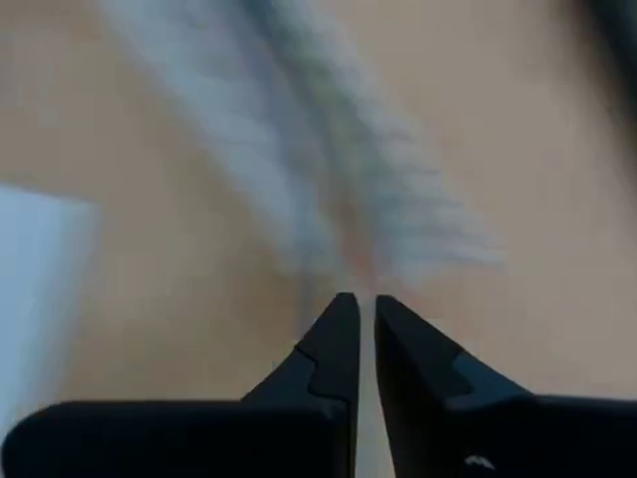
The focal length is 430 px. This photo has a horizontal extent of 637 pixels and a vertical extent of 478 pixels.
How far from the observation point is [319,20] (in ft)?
0.68

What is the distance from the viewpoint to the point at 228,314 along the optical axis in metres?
0.18

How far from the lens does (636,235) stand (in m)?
0.23

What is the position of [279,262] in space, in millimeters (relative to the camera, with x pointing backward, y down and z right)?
(-184, 10, -17)

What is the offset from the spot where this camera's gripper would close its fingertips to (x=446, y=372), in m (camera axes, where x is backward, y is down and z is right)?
(0.043, 0.002, 0.010)

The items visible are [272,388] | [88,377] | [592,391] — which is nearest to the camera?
[272,388]

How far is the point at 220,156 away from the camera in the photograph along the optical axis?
0.19m

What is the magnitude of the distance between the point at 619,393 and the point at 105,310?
0.812 feet

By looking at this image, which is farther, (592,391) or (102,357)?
(592,391)

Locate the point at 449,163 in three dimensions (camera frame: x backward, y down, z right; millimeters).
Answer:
(-216, -37, 65)

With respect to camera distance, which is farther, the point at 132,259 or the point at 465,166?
the point at 465,166

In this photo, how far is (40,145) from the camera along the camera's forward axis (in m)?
0.17

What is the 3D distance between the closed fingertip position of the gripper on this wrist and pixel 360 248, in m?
0.09

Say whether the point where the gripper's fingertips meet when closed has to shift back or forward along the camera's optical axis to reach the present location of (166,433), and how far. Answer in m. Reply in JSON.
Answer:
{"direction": "back", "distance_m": 0.074}

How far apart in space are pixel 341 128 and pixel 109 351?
137 mm

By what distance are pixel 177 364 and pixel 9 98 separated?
13.0 centimetres

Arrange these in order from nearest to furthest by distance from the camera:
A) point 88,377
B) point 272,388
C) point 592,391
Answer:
point 272,388, point 88,377, point 592,391

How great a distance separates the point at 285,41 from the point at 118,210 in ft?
0.35

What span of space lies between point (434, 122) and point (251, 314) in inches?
5.13

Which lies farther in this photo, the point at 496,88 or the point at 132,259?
the point at 496,88

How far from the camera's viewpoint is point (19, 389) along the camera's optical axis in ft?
0.52

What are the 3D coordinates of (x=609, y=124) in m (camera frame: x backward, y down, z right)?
(-0.236, -0.063, 0.160)

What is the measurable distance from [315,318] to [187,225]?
0.07m

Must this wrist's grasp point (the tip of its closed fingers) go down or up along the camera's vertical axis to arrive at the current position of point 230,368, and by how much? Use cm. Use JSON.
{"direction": "down", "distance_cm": 3.4}

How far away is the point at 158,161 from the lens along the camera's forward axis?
0.18m

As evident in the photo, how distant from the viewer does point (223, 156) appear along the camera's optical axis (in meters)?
0.19

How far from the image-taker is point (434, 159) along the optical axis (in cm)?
21.2
